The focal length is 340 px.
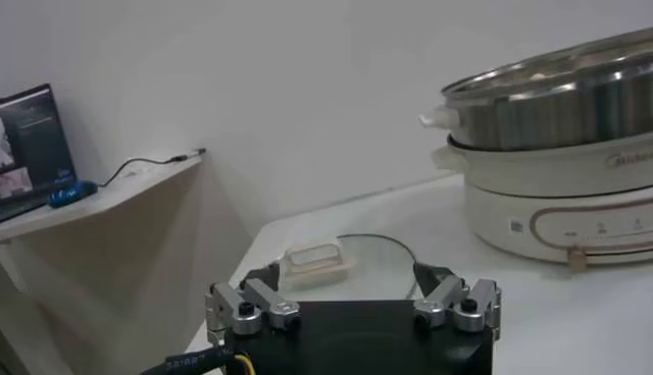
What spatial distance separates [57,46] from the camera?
0.762 m

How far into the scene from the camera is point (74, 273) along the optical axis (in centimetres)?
94.8

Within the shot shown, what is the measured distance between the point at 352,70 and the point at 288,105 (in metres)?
0.164

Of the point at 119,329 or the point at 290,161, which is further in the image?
the point at 119,329

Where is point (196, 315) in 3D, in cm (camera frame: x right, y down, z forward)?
(-38.5, 36.0, 96.2)

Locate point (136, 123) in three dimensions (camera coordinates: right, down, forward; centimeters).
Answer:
(-46.8, -16.2, 80.5)

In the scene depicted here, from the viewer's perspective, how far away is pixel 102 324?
998 mm

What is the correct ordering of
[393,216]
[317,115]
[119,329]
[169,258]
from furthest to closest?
[119,329]
[169,258]
[317,115]
[393,216]

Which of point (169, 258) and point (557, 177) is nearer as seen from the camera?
point (557, 177)

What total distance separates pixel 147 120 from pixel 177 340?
64.8cm

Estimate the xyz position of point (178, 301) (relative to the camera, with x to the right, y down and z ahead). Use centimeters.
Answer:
(-43.4, 31.6, 95.2)

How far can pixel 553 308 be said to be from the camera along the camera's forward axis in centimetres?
33.8

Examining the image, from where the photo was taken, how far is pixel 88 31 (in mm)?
747

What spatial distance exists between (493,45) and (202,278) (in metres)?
0.916

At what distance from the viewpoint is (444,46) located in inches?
27.93

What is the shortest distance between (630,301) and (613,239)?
0.196ft

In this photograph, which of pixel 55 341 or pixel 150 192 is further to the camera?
pixel 55 341

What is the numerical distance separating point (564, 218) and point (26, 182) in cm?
109.0

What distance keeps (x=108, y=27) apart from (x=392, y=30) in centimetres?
62.8

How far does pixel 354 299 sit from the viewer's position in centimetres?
44.7

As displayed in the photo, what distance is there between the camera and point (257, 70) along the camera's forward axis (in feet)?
2.458

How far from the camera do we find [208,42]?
738mm

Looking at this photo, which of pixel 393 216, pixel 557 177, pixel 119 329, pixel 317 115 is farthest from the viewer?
pixel 119 329
